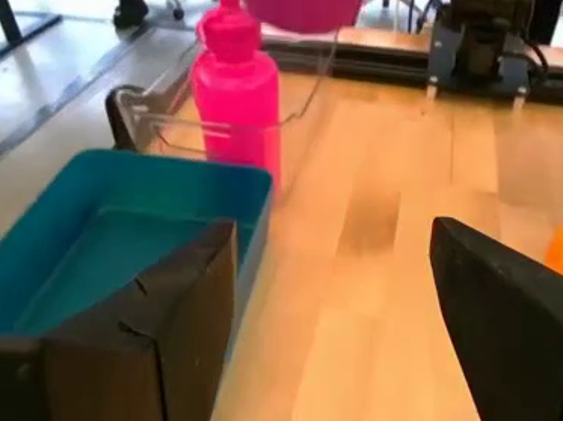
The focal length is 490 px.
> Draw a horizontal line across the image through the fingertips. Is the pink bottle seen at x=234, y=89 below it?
No.
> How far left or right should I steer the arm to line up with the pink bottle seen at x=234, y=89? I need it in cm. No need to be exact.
Left: 5 centimeters.
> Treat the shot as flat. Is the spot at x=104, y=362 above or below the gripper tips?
Below.
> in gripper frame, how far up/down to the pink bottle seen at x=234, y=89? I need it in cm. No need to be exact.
Down: 3 centimeters.
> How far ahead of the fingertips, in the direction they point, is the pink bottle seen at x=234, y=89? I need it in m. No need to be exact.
0.29 meters.
